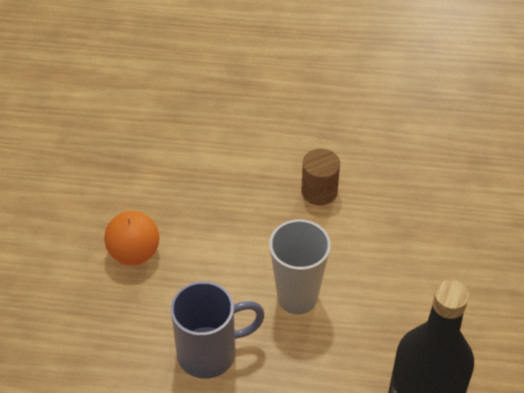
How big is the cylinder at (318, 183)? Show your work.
Real size ~ 7.4 cm
Edges: (317, 205), (322, 149)
Size in the image = sqrt((322 - 317)**2 + (205 - 149)**2) = 56 px
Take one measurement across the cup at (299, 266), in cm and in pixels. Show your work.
Real size ~ 6.0 cm
Edges: (273, 266), (325, 266)
Size in the image = 325 - 273 = 52 px
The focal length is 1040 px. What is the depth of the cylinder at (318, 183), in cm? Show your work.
Depth = focal length * real size / size in the image = 1040 * 7.4 / 56 = 137.4 cm
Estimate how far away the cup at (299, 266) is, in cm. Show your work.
Depth = focal length * real size / size in the image = 1040 * 6.0 / 52 = 120.0 cm
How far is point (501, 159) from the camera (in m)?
1.41
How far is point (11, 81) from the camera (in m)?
1.50
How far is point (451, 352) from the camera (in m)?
0.96
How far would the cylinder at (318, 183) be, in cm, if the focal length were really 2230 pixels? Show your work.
Depth = focal length * real size / size in the image = 2230 * 7.4 / 56 = 294.7 cm
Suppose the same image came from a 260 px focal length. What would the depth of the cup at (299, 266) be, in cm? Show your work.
Depth = focal length * real size / size in the image = 260 * 6.0 / 52 = 30.0 cm
